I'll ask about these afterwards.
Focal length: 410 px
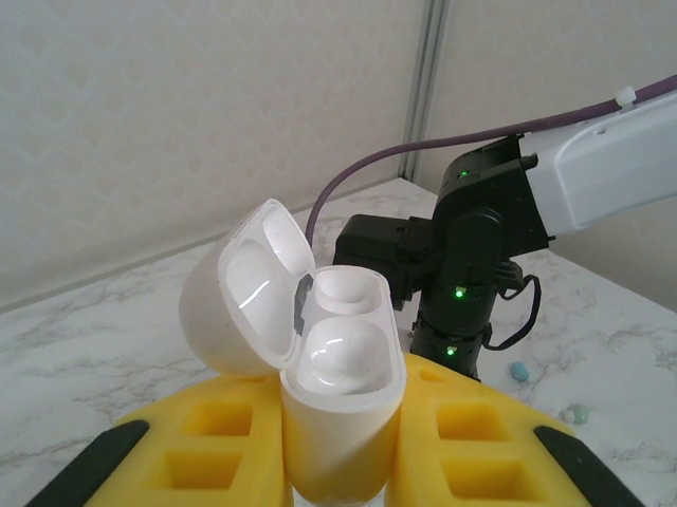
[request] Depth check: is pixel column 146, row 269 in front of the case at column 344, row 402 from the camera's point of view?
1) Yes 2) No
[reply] 2) No
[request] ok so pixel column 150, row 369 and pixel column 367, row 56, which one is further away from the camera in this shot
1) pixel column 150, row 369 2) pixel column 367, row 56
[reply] 2) pixel column 367, row 56
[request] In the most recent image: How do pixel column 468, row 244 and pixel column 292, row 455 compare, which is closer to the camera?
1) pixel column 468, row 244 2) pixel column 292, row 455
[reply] 2) pixel column 292, row 455
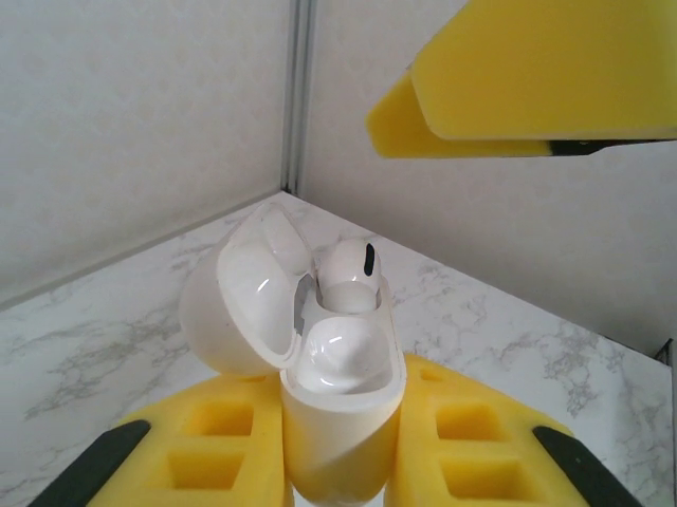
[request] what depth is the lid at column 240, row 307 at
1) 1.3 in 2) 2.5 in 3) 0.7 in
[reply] 2) 2.5 in
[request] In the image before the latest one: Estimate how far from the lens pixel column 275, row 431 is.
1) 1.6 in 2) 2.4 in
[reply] 2) 2.4 in
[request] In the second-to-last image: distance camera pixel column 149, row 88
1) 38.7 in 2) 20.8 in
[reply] 2) 20.8 in
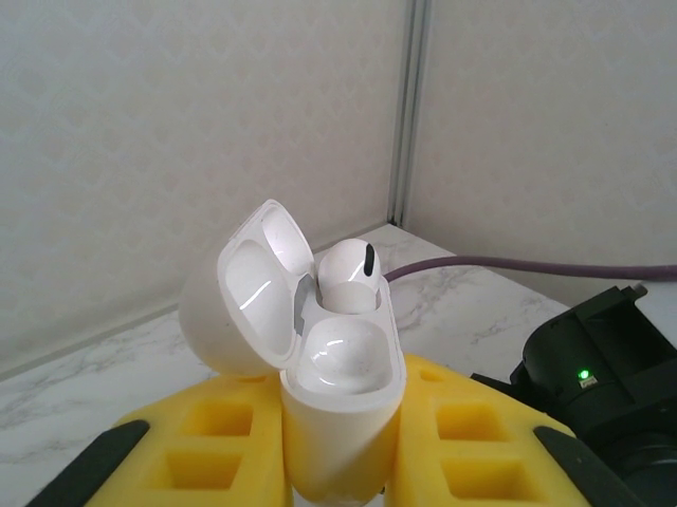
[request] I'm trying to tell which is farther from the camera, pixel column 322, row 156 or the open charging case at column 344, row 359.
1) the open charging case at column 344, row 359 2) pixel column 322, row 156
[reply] 2) pixel column 322, row 156
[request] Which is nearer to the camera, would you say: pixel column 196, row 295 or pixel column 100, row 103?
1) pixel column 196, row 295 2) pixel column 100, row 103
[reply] 1) pixel column 196, row 295
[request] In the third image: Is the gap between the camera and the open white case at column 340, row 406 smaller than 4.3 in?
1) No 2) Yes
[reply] 2) Yes
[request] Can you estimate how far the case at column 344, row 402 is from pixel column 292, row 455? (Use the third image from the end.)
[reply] 0.6 in
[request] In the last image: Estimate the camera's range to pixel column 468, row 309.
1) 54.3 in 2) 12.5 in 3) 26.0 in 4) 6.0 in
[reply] 3) 26.0 in
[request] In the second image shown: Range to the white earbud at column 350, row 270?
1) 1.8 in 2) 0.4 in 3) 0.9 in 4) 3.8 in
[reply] 4) 3.8 in
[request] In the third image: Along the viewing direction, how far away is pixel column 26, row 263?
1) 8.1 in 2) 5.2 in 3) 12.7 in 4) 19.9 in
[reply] 4) 19.9 in
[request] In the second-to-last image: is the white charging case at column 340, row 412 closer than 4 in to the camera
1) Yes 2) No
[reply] 1) Yes
